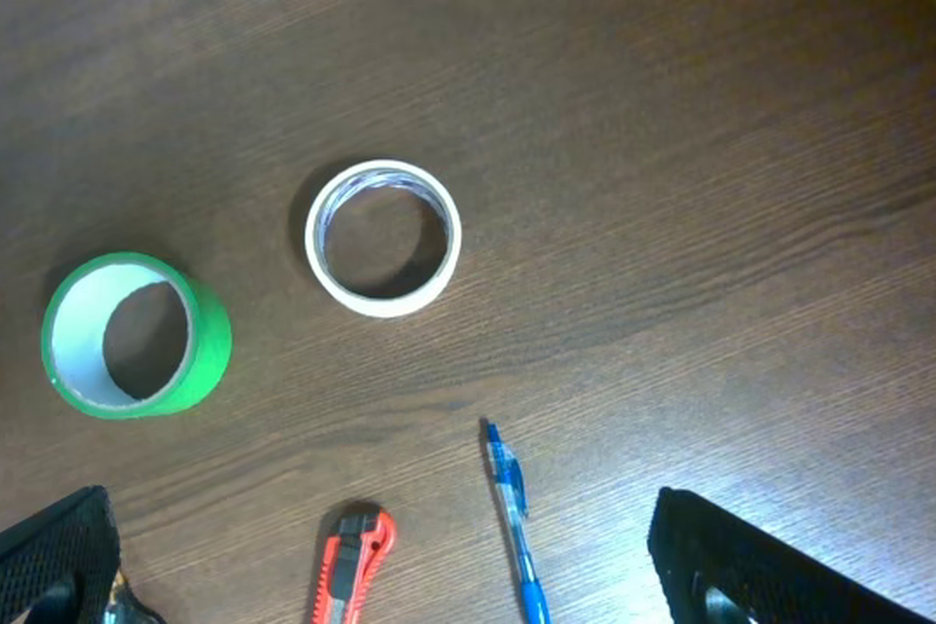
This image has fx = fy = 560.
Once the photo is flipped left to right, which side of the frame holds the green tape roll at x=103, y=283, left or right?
right
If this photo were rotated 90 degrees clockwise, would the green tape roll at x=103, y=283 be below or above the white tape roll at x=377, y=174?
above
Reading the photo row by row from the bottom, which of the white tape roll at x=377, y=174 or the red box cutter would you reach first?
the red box cutter
